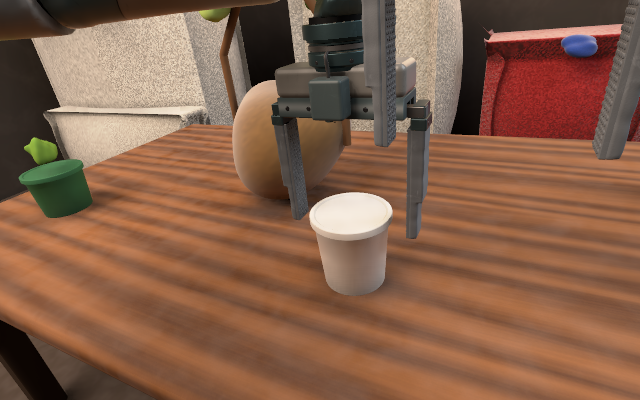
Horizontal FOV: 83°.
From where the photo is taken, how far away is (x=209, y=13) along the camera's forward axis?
0.539 meters

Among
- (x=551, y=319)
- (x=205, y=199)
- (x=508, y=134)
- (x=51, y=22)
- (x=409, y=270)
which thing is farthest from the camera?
(x=508, y=134)

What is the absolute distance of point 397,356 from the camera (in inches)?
13.56

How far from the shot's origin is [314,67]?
32.9 cm

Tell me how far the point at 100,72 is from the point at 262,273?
1.709 metres

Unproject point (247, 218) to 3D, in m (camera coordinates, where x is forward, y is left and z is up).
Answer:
(0.615, 0.123, -0.032)

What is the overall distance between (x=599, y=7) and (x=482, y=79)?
0.600 metres

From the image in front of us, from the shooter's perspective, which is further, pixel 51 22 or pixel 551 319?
pixel 551 319

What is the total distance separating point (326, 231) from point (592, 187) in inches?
19.20

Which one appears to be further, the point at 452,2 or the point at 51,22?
the point at 452,2

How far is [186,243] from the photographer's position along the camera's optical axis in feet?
1.850

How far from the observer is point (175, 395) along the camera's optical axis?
34.4 centimetres

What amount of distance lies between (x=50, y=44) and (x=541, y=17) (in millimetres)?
2526

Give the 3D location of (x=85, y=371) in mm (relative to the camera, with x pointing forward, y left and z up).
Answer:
(982, 638, -466)

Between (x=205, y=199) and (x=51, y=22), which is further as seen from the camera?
(x=205, y=199)

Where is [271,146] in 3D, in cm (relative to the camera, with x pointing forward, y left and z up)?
(54.5, 7.3, 8.1)

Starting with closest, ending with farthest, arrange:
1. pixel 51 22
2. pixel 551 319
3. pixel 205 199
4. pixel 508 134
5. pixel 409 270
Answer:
pixel 51 22
pixel 551 319
pixel 409 270
pixel 205 199
pixel 508 134

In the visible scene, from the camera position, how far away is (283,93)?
35.6 centimetres

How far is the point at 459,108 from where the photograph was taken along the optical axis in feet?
7.488

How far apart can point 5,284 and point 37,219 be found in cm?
22.1

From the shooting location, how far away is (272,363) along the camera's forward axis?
0.352m

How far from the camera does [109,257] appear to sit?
0.551 meters

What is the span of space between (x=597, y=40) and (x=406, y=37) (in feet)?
2.313
